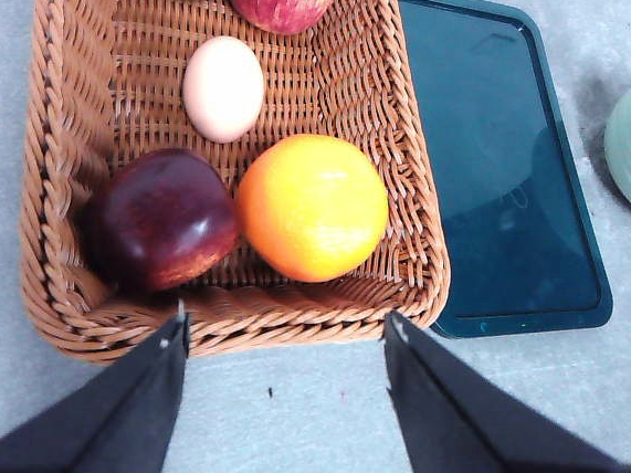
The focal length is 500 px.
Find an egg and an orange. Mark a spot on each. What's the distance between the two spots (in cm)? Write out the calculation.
Egg: pixel (224, 83), depth ≈ 26.6 cm
Orange: pixel (313, 196), depth ≈ 23.8 cm
Offset in the image plane ≈ 7.6 cm
Depth offset = 26.6 − 23.8 = 2.8 cm
Distance = √(offset in the image plane² + depth offset²) = √(7.6² + 2.8²) = 8.1 cm
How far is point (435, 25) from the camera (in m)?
0.403
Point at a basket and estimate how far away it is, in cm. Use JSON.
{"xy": [114, 42], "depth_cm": 29.2}
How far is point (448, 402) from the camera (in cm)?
8.6
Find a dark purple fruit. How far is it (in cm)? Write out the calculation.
Location: (162, 223)
Edges: (91, 255), (225, 188)
Size in the image = √((225 − 91)² + (255 − 188)²) = 150 px
Actual size ≈ 6.5 cm
Depth = focal length × actual size / size in the image = 500 × 6.5 / 150 = 21.7 cm
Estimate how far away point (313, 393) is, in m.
0.283
